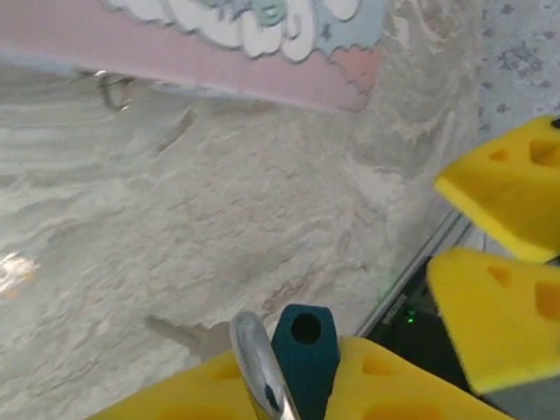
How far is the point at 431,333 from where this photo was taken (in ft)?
1.411

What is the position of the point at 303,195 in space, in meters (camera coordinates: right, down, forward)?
(0.013, -0.008, 0.307)

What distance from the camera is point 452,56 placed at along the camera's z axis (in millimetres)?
497

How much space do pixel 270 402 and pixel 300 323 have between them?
0.079 ft

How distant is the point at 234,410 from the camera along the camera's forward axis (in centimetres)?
7.2

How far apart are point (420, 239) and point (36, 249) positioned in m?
0.381

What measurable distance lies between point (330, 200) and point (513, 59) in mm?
410

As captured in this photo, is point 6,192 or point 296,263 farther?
point 296,263

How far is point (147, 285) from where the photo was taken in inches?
8.57

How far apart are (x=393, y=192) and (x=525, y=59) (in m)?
0.315

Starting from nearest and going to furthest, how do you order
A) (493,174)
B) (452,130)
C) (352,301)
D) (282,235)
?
(493,174) → (282,235) → (352,301) → (452,130)

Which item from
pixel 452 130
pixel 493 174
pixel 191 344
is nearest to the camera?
pixel 493 174

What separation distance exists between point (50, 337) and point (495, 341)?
13.8 cm

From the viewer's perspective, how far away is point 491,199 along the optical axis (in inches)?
6.60

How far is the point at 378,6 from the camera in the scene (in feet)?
0.588

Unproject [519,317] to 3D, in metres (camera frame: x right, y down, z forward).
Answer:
(0.058, 0.026, 0.133)

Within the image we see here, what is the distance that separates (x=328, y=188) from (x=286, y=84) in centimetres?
19.3

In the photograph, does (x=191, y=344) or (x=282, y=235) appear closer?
(x=191, y=344)

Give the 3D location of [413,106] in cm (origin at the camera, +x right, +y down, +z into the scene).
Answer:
(10.7, -8.3, 43.2)

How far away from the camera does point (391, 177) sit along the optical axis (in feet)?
1.358

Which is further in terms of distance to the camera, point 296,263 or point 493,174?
point 296,263

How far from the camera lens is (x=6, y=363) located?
172 mm

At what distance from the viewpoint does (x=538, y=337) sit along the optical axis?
0.426 ft
